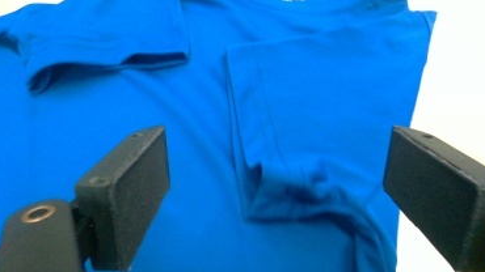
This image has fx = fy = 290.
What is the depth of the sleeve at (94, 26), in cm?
20.8
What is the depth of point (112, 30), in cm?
20.2
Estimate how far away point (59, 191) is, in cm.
14.8
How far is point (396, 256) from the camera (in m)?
0.13
